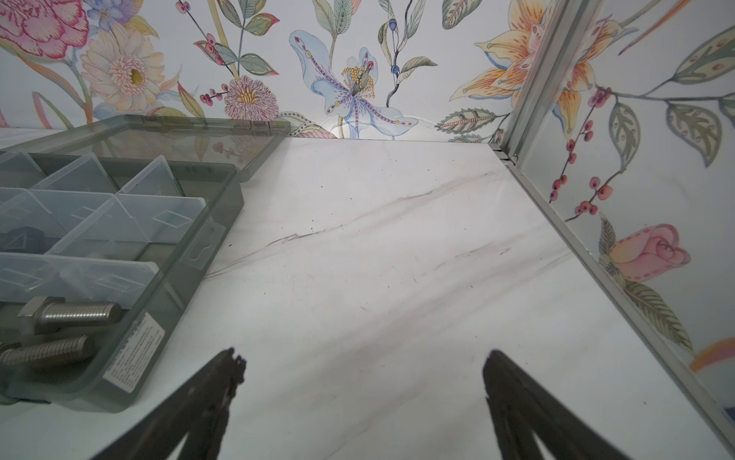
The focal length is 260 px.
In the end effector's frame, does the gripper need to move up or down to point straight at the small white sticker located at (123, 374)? It's down in the gripper's frame.
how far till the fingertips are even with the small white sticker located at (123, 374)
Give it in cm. It's 3.2 centimeters.
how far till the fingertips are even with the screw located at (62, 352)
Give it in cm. It's 5.1 centimeters.
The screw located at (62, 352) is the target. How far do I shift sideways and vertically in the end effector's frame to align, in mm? You'd move 188 millimeters to the left and 59 millimeters down.
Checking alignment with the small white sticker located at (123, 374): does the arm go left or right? Going by the photo, left.
